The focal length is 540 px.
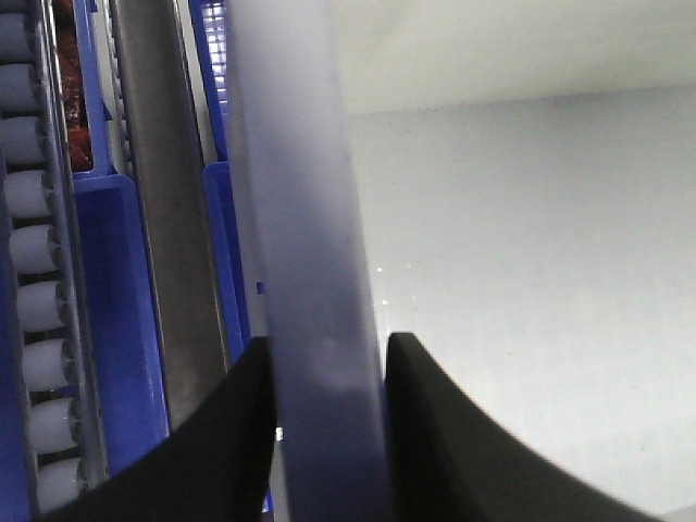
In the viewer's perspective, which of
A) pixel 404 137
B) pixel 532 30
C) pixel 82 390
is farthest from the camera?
pixel 82 390

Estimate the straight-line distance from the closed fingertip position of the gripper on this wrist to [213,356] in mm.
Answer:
198

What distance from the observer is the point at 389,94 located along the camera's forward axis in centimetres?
25.8

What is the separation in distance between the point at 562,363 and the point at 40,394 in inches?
11.66

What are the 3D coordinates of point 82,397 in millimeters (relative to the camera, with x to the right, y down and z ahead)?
(-152, 95, 324)

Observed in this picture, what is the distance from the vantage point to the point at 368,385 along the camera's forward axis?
0.280 feet

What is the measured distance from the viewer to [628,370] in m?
0.289

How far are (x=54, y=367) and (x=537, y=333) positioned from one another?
0.273 meters

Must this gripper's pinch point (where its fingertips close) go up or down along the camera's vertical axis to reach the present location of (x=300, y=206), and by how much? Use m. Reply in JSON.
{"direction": "up", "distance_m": 0.035}

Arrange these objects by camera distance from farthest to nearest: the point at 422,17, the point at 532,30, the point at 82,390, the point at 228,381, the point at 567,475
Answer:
the point at 82,390
the point at 532,30
the point at 422,17
the point at 228,381
the point at 567,475

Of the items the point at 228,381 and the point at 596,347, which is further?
the point at 596,347

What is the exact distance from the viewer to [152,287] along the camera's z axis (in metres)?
0.309

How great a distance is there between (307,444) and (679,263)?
11.66 inches

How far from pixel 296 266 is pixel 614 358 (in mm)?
264

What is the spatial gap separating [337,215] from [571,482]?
0.160 feet

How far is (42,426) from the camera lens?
0.308 metres

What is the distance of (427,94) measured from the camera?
0.269 metres

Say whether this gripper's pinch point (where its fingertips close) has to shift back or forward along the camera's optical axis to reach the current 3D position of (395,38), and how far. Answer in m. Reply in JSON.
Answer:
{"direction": "forward", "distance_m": 0.066}

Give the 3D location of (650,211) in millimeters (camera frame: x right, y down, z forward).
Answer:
(179, -16, 306)

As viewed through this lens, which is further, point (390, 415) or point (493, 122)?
point (493, 122)

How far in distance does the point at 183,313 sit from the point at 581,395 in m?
0.220

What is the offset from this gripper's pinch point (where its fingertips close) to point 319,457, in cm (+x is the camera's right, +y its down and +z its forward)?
(-0.3, 0.4, -3.7)

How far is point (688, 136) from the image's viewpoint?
0.315 meters

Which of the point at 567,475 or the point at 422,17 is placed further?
the point at 422,17

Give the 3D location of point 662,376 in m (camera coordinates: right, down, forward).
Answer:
(0.177, 0.074, 0.291)

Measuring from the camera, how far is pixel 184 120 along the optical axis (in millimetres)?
327

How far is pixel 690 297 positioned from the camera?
300mm
